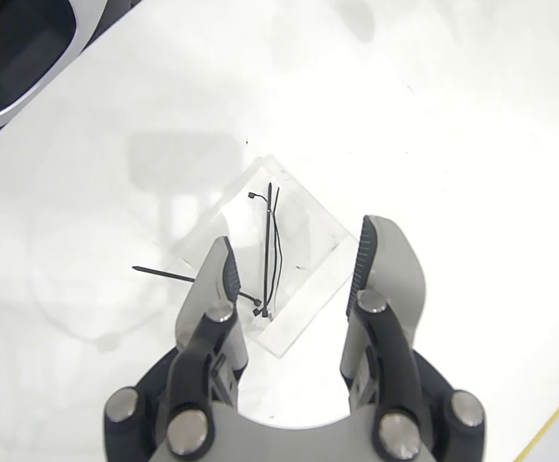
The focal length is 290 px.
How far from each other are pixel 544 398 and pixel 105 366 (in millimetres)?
477

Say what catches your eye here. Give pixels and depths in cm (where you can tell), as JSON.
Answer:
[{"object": "clear tray", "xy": [316, 302]}, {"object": "worktop", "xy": [436, 115], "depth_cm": 23.0}, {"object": "stray zip tie", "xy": [162, 273]}]

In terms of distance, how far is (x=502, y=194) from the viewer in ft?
0.843

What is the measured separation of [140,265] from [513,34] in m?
0.364

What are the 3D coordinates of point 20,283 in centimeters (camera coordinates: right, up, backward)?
(-16.7, -3.4, -18.2)

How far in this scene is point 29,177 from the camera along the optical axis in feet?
0.575

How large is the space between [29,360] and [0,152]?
13.8 centimetres

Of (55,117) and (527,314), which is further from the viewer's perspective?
(527,314)

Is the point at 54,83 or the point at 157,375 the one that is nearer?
the point at 157,375

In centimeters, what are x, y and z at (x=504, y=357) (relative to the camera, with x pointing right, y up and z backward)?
(24.7, -13.7, -28.8)

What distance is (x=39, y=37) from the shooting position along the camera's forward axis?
493mm

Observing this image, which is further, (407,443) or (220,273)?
(220,273)

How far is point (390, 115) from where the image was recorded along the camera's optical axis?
221 mm

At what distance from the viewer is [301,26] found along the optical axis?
0.197m

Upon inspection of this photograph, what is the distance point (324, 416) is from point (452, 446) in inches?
8.78

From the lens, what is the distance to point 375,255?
0.333 ft

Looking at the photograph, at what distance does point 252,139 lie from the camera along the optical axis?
0.201 meters

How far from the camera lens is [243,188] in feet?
0.672
